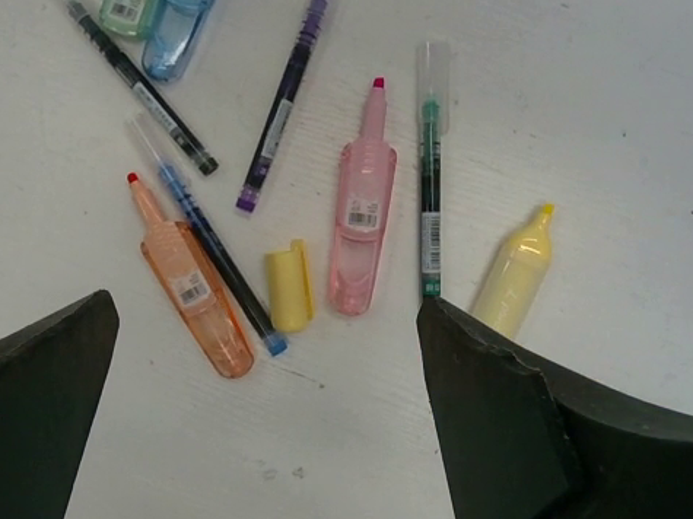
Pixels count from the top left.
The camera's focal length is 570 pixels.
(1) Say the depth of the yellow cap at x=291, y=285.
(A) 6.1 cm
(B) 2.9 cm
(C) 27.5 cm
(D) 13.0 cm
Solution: (C)
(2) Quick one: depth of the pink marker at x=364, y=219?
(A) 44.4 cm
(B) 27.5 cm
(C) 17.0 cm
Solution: (B)
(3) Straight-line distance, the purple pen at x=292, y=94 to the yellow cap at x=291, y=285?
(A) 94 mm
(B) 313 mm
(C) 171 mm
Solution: (A)
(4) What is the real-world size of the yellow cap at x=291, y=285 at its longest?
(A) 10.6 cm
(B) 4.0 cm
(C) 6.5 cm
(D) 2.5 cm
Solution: (B)
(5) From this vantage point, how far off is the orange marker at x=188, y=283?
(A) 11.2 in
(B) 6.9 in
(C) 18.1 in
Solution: (A)
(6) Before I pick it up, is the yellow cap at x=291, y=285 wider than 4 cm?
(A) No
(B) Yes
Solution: (A)
